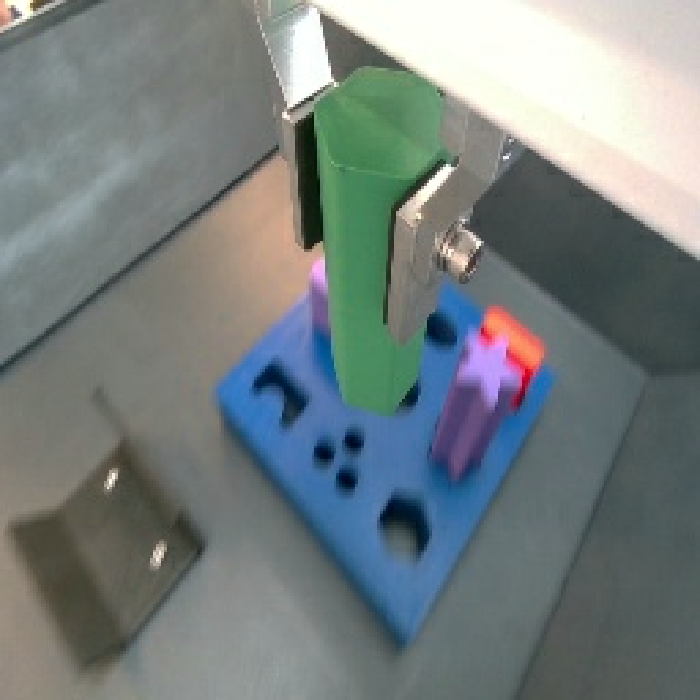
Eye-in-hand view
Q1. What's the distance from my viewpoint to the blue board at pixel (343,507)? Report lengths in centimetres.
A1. 34.7

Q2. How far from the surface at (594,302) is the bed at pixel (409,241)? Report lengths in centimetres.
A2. not in this picture

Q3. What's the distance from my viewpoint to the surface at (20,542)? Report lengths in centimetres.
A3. 34.6

